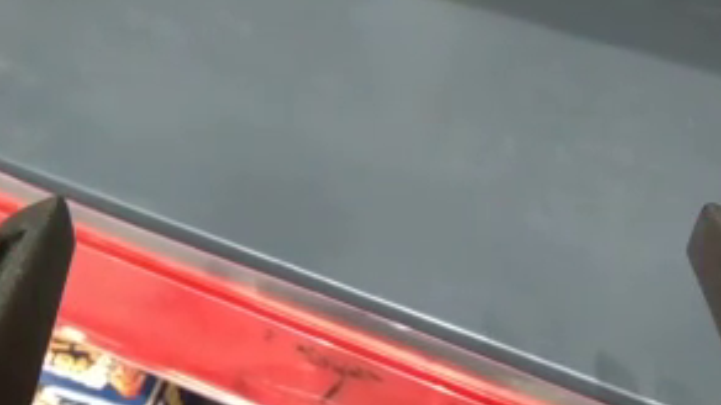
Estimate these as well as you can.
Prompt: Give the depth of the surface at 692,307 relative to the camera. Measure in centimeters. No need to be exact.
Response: The surface at 692,307 sits about 22cm away.

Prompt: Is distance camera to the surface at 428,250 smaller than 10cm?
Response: No

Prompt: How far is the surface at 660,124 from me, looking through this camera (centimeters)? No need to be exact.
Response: Depth: 26cm.

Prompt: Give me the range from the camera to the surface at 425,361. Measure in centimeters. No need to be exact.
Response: Roughly 20cm from the viewpoint.

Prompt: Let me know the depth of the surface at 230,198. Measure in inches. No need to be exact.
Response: It's about 9in away.

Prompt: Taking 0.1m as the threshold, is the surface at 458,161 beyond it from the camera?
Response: Yes

